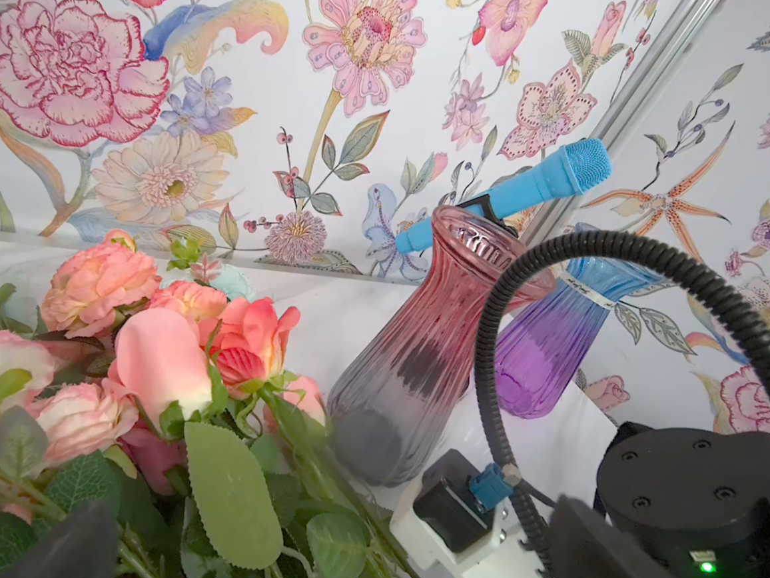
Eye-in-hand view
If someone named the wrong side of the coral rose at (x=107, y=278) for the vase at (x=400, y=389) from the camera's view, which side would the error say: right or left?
left
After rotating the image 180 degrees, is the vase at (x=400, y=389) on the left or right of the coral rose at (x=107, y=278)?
left
